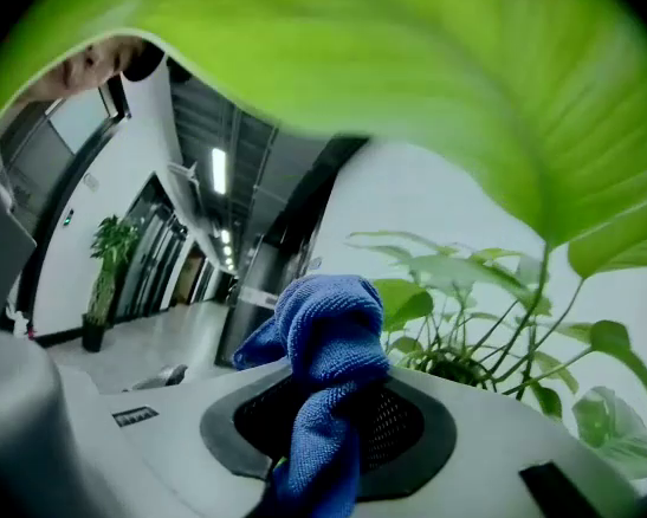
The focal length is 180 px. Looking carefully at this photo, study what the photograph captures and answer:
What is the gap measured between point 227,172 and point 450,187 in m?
3.53

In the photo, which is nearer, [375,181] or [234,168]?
[375,181]

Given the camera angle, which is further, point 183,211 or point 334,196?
point 183,211

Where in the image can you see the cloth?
(332, 335)

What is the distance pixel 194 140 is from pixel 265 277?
9.276ft

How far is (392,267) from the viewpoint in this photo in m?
0.85

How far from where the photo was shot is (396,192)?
104.3cm

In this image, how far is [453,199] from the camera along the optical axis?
2.161ft

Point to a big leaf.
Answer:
(425, 96)

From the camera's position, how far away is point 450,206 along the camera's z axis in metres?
0.67

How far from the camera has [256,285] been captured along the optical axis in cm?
336.9

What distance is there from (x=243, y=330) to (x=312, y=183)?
2.90m

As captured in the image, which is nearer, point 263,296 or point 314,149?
point 314,149

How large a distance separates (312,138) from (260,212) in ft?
7.20

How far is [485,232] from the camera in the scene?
1.625 ft

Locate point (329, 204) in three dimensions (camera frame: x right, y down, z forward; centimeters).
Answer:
(6.7, -65.8, 210.6)

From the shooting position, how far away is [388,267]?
878 mm

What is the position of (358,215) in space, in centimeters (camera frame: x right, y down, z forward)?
(27.3, -33.7, 136.4)

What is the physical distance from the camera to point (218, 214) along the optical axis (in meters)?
5.01
